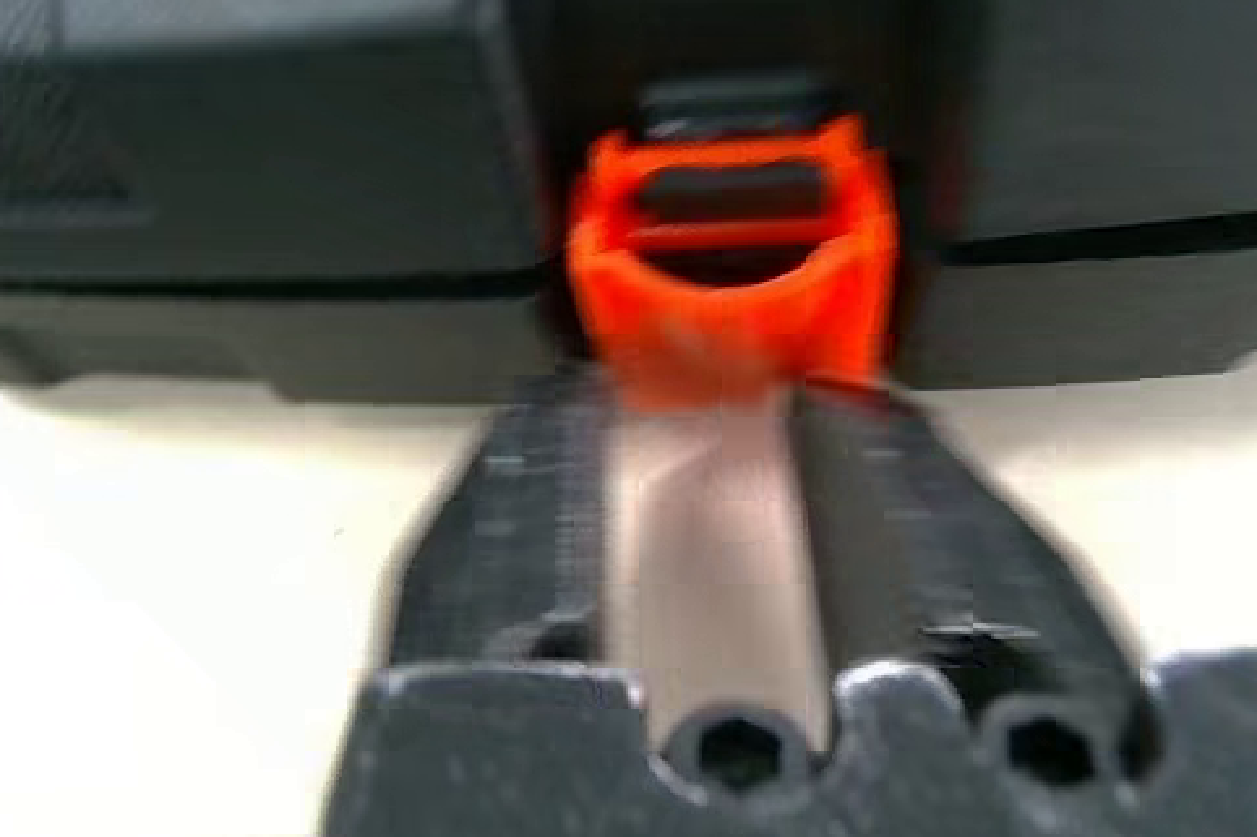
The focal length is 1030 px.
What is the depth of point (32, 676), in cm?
12.0
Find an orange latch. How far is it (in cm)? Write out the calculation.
Location: (728, 259)
Edge pixels: (725, 139), (742, 397)
Span in pixels = sqrt((742 - 725)**2 + (397 - 139)**2) = 259 px
Real span ~ 2.4 cm
Distance from the camera = focal length * real span / span in pixels = 1030 * 2.4 / 259 = 9.5 cm
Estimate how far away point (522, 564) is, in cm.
6.6
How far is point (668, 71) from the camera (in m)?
0.091
